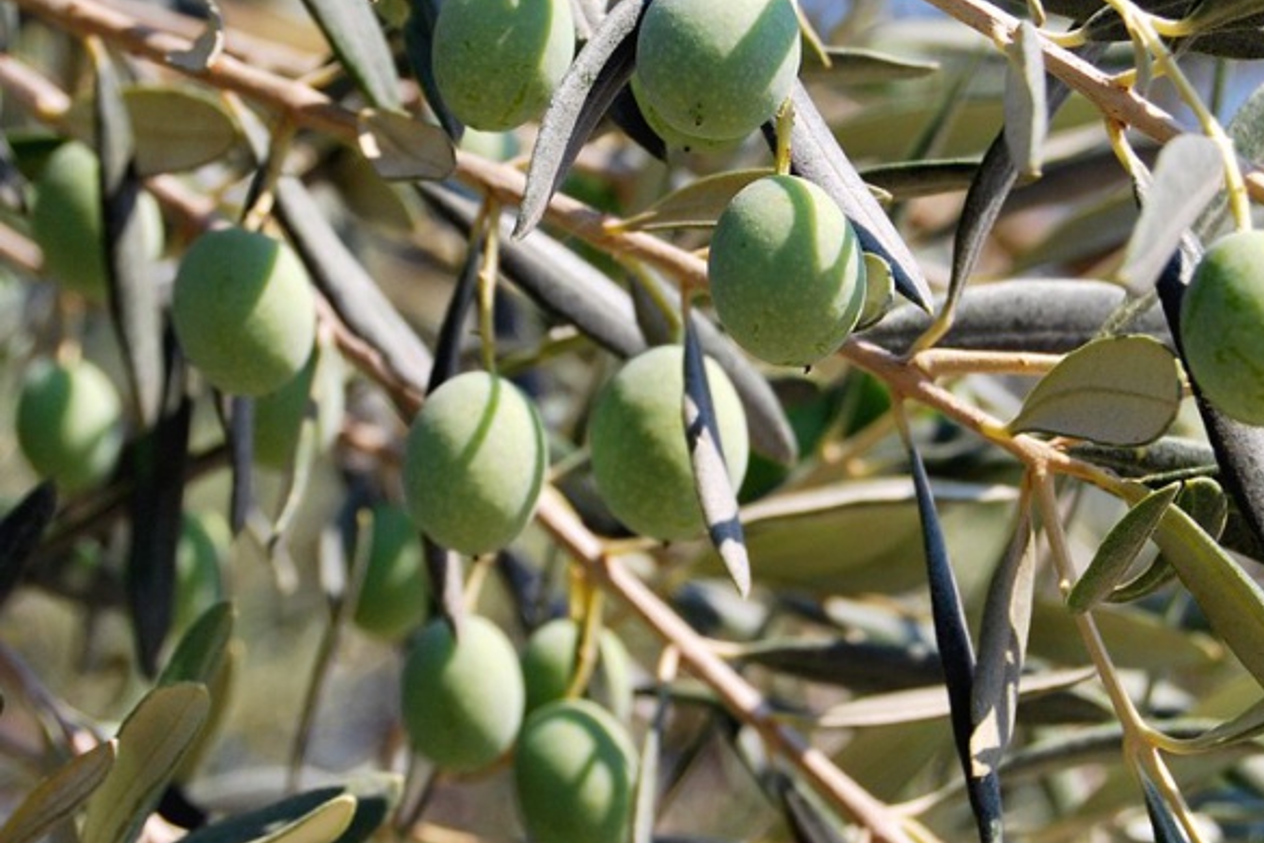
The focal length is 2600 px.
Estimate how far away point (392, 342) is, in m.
0.377
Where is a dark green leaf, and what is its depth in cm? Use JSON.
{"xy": [126, 245], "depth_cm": 37.3}
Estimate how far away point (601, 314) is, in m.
0.357
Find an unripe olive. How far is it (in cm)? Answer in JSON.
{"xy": [657, 444], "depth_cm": 31.8}
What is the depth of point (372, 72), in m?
0.336
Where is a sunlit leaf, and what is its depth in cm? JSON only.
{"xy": [1107, 394], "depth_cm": 28.2}
